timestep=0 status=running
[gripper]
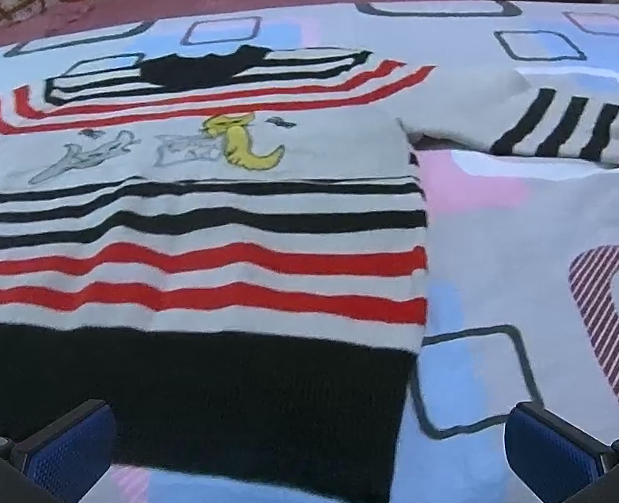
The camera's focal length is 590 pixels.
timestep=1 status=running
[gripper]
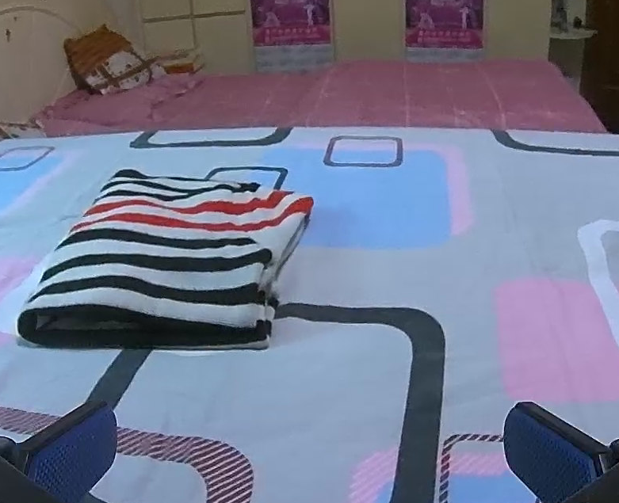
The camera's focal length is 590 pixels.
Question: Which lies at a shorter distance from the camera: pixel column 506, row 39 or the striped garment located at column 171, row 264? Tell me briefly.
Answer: That's the striped garment located at column 171, row 264.

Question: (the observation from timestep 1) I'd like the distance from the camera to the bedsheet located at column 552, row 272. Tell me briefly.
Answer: About 0.546 metres.

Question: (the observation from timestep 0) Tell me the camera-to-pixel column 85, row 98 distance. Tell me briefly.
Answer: The depth is 0.538 metres.

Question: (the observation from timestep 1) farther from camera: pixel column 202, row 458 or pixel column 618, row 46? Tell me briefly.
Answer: Pixel column 618, row 46, by depth.

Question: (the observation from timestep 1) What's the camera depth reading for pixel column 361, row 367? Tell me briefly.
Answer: About 0.442 metres from the camera.

